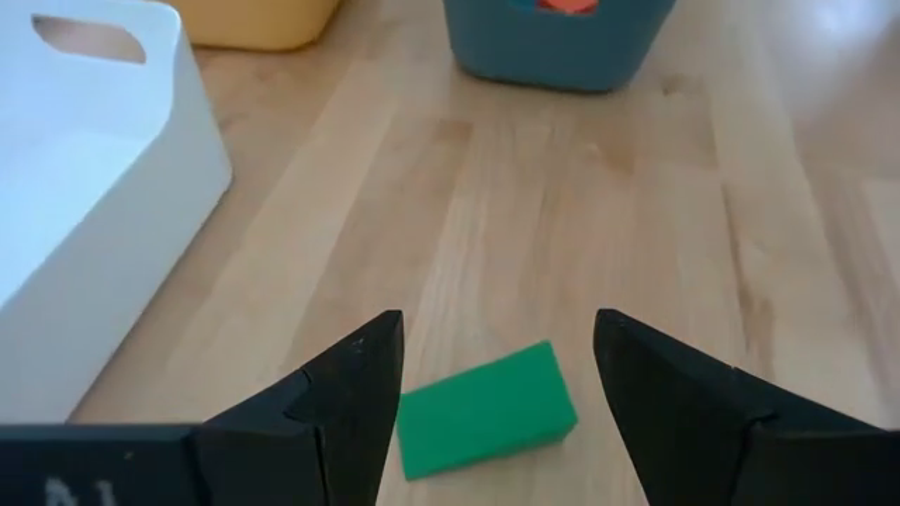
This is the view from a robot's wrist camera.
Would a 2.8 inches gap between the fingers be too small for the green block near (492, 412)? (yes/no)
No
quick one: does the white bin near (132, 160) move right or left to get to the green block near (492, 412)?
right
To reach the white bin near (132, 160) in this image, which way should the green block near (492, 412) go vertically?
up
